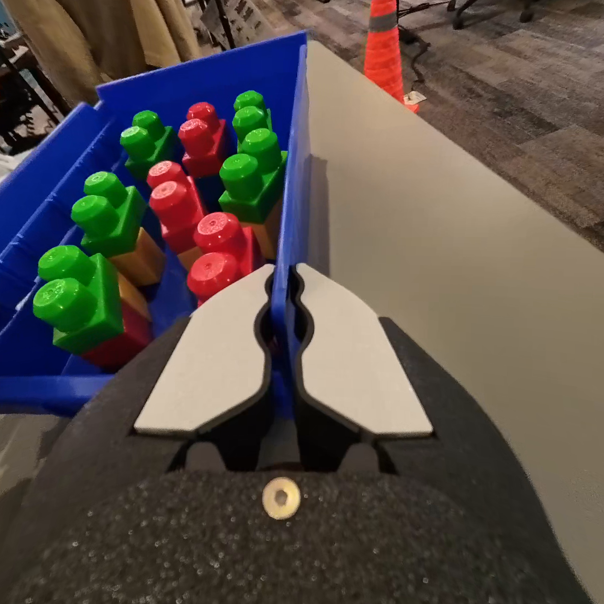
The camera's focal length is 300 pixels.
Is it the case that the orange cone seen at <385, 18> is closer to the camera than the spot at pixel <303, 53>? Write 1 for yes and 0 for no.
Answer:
0
